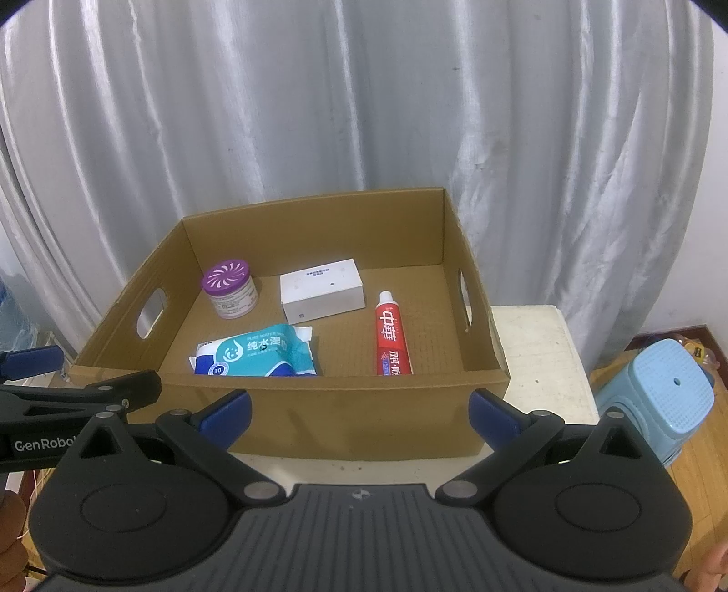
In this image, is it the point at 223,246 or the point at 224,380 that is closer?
the point at 224,380

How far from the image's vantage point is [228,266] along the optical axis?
0.43m

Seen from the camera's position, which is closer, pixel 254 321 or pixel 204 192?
pixel 254 321

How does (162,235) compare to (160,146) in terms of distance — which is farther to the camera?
(162,235)

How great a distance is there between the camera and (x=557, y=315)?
1.211ft

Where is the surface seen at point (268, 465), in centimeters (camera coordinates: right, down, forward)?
(-8.4, 14.4, 28.1)

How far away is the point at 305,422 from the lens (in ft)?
0.75

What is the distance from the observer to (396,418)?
215mm

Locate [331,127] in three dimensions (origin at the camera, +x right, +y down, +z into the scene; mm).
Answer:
(-42, -276, 448)

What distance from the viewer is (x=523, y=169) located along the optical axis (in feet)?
1.47

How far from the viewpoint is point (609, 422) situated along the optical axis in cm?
6.9

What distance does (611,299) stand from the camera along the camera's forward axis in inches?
23.88

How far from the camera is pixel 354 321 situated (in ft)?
1.32

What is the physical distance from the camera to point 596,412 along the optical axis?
26.5 centimetres

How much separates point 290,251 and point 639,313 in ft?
2.90

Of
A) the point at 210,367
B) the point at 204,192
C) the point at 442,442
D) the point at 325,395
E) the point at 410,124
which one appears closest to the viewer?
the point at 325,395

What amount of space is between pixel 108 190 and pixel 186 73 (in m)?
0.27

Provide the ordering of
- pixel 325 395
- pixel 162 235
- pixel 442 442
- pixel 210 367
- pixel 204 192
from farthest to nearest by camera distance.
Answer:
1. pixel 162 235
2. pixel 204 192
3. pixel 210 367
4. pixel 442 442
5. pixel 325 395

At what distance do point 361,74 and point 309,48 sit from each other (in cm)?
8.4

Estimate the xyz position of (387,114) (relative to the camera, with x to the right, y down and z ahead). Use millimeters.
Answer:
(41, -284, 424)

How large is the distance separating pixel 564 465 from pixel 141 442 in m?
0.10

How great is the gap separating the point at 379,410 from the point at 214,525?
0.561 feet

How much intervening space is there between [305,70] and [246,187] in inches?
7.99
